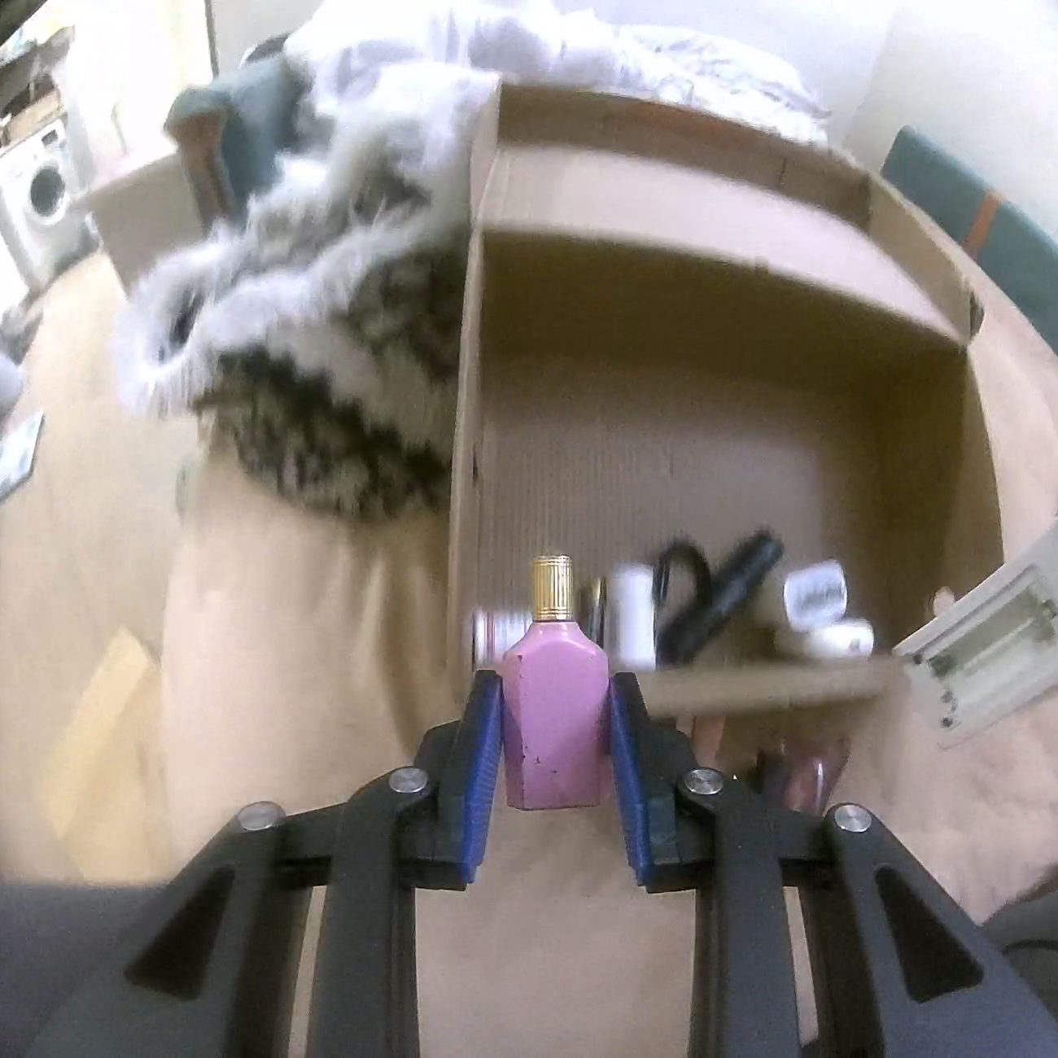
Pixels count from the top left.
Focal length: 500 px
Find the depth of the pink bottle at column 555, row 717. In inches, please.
4 inches

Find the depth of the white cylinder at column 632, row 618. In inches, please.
10 inches

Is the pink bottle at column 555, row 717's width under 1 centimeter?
no

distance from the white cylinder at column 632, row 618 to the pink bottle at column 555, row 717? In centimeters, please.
15 centimeters

